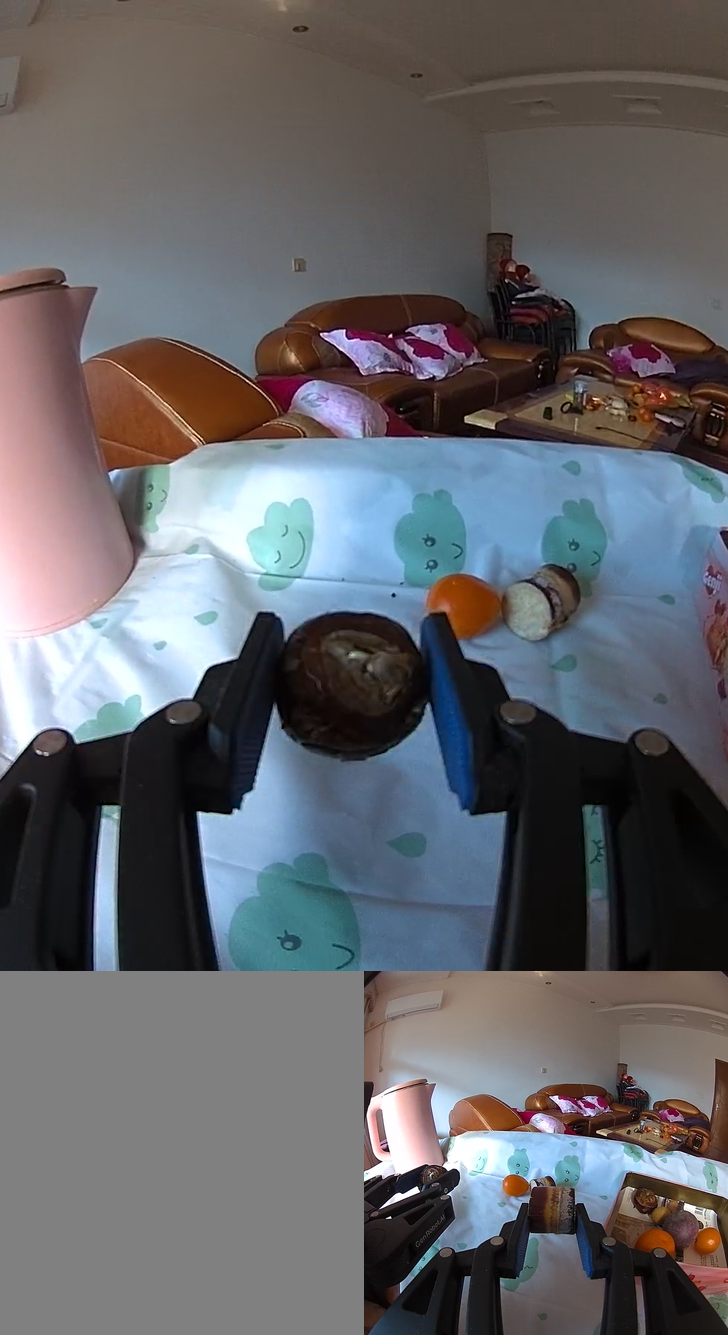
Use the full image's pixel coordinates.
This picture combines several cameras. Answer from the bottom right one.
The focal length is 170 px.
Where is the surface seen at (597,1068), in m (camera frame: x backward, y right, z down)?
(-3.459, 1.140, -1.936)

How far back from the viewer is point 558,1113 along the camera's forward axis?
2.260 metres

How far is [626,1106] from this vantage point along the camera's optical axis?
10.655ft

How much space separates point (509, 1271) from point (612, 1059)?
4.711 m

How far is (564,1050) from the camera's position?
2804 millimetres

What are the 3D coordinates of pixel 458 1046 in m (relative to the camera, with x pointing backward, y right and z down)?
(-1.717, -1.153, -1.416)

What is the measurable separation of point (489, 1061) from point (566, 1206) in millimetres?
2518

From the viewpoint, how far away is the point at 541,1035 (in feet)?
7.945

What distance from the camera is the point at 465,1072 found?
1.929 metres

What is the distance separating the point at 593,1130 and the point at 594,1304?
2.334 metres

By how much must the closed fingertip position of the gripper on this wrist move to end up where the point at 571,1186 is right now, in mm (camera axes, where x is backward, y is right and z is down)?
(-161, 38, 12)

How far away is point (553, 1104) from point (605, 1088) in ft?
6.869

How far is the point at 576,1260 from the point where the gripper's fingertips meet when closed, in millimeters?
82

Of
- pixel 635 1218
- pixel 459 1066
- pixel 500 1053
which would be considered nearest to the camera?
pixel 635 1218

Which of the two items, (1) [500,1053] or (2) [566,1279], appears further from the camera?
(1) [500,1053]

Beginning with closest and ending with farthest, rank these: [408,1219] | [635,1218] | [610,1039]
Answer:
[408,1219] → [635,1218] → [610,1039]

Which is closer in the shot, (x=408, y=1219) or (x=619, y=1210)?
(x=408, y=1219)

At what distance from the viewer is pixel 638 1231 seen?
183 millimetres

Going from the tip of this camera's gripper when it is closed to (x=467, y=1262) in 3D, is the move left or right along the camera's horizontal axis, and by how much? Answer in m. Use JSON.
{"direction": "left", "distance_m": 0.041}

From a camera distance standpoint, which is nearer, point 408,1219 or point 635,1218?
point 408,1219

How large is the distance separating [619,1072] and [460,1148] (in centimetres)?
465.8

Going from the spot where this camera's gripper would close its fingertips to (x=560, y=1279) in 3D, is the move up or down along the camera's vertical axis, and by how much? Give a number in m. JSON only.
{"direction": "down", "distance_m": 0.080}

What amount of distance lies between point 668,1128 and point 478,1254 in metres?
2.224

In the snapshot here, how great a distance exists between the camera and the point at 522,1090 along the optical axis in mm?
2574

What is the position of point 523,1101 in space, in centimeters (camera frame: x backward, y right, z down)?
(-265.2, -36.1, -82.7)

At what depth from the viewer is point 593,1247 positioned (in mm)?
68

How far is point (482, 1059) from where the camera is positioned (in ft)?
6.608
